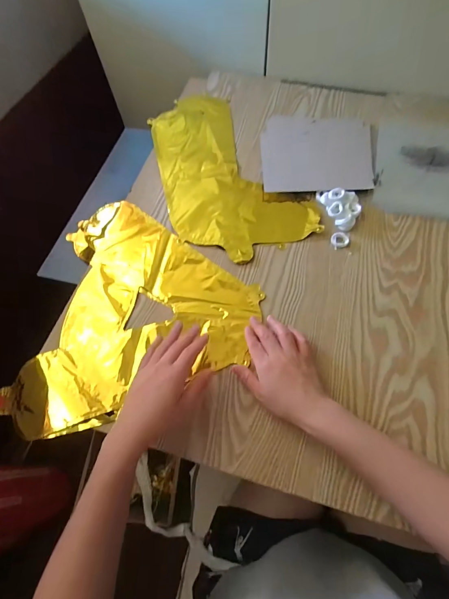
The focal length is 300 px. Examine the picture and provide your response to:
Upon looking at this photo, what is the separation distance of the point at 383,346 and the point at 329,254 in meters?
0.165

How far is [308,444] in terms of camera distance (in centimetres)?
36.4

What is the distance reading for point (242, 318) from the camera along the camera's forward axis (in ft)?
1.449

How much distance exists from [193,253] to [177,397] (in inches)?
9.86

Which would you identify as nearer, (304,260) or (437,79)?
(304,260)

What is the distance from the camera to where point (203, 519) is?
1.951 ft

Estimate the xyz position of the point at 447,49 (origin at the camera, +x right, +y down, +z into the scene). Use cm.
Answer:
(49.2, -54.9, 66.0)

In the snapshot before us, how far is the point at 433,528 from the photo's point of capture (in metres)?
0.278

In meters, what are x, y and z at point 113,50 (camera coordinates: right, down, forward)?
(-0.311, -0.697, 0.842)

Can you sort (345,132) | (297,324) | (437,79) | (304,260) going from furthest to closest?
(437,79), (345,132), (304,260), (297,324)

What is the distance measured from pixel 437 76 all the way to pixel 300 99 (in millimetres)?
329

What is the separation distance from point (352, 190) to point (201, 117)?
372 mm

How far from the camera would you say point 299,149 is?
23.87 inches

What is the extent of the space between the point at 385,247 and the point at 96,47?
3.063ft

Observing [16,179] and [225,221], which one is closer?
[225,221]

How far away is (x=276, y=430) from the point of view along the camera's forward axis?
373mm

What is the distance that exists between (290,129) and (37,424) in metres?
0.693

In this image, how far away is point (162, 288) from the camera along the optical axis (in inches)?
18.67

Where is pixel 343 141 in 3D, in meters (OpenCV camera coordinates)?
(0.241, -0.320, 0.608)

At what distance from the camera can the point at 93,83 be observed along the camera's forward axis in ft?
2.936

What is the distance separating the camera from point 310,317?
44.0 cm

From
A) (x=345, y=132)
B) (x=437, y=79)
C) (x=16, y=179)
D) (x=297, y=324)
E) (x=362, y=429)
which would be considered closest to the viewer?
(x=362, y=429)

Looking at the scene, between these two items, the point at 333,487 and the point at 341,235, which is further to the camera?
the point at 341,235
